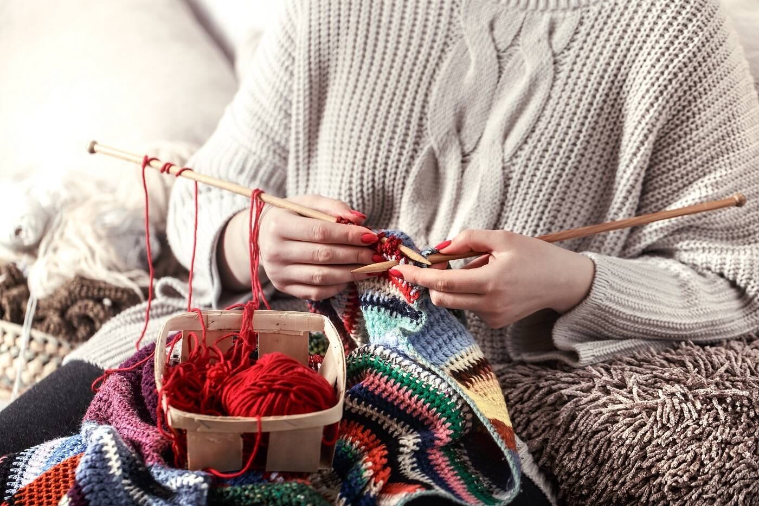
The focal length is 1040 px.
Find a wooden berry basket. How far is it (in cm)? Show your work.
Location: (280, 430)
Endpoints: (213, 312), (303, 471)
Apparent size = sqrt((303 - 213)^2 + (471 - 312)^2) = 183 px
Real size ≈ 13.6 cm
Distance = focal length * real size / apparent size = 1040 * 13.6 / 183 = 77.3 cm
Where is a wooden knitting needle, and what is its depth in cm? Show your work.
Location: (590, 229)
Endpoints: (356, 272), (745, 199)
Apparent size = sqrt((745 - 356)^2 + (272 - 199)^2) = 396 px
Real size ≈ 35.0 cm
Distance = focal length * real size / apparent size = 1040 * 35.0 / 396 = 91.9 cm
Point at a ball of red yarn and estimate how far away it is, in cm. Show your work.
Location: (276, 389)
Endpoints: (222, 392), (332, 388)
Apparent size = sqrt((332 - 222)^2 + (392 - 388)^2) = 110 px
Real size ≈ 8.3 cm
Distance = focal length * real size / apparent size = 1040 * 8.3 / 110 = 78.5 cm
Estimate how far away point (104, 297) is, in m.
1.174
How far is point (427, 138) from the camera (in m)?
1.066
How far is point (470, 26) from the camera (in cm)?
104.0
